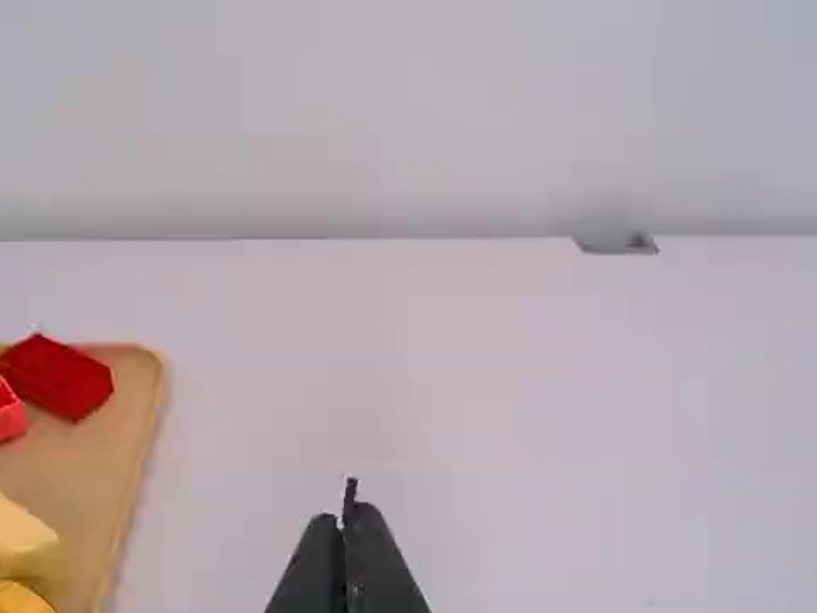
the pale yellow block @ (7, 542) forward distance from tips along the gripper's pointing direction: 13.0 cm
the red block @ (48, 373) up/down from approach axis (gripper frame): down: 12.9 cm
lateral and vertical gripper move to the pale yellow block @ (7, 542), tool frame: left: 13.8 cm, down: 13.5 cm
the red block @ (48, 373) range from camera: 37.6 cm
